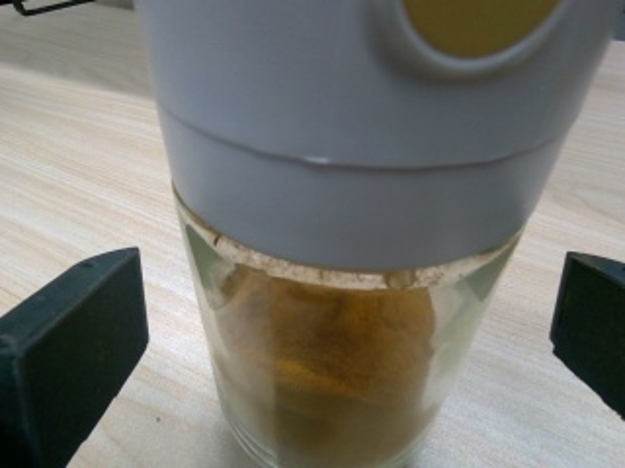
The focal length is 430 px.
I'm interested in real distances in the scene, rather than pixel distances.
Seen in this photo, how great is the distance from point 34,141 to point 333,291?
11.41 inches

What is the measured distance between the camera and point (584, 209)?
0.240 meters

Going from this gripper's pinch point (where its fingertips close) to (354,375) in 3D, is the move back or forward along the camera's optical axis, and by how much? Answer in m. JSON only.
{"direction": "back", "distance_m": 0.028}

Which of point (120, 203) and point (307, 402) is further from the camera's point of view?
point (120, 203)

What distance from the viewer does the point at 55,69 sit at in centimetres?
38.1

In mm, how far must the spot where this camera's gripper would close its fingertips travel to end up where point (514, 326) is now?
103

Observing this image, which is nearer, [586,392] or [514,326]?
[586,392]

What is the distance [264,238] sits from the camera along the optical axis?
6.9 centimetres

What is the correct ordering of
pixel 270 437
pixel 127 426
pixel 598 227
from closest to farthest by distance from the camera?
pixel 270 437, pixel 127 426, pixel 598 227

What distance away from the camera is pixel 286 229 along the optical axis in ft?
0.215

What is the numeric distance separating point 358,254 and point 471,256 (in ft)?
0.075

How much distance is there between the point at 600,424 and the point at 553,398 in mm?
15

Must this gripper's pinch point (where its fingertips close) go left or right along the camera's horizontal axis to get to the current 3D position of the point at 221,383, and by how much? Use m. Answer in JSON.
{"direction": "left", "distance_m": 0.032}

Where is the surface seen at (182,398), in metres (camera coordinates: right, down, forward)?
(-0.045, 0.058, 0.148)

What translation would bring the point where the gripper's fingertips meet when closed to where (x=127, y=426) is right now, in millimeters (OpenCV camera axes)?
(-69, 57, 27)

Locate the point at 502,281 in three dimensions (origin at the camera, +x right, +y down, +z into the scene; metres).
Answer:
(0.088, 0.022, 0.196)

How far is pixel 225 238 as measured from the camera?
0.241 feet

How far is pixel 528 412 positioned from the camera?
147mm

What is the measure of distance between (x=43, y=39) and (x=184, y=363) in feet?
1.485

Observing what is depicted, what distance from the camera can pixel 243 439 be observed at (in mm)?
124

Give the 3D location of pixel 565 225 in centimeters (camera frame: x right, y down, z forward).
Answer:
(13.6, -0.5, 22.8)

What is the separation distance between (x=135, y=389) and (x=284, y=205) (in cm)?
12.0

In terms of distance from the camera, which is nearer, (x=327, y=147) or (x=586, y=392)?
(x=327, y=147)

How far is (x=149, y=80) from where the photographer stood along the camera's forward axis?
0.367 metres

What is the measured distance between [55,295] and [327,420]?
6.1 centimetres

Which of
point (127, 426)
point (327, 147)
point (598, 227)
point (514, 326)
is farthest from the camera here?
point (598, 227)

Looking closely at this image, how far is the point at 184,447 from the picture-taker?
5.31 inches
